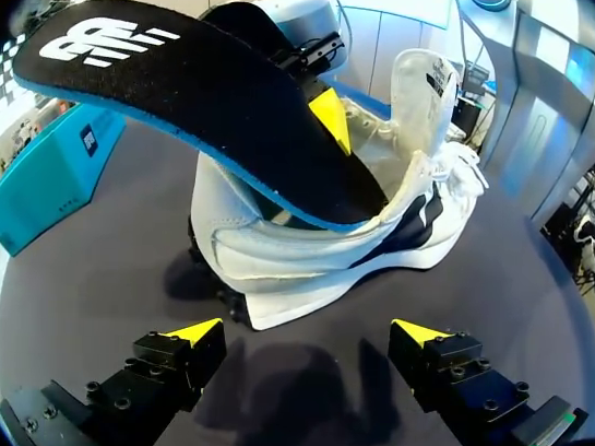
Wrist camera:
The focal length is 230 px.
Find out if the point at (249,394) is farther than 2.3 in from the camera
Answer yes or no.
yes

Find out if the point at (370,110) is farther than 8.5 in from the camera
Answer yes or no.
yes

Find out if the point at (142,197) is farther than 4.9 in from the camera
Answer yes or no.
yes

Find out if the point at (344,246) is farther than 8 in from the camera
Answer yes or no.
no

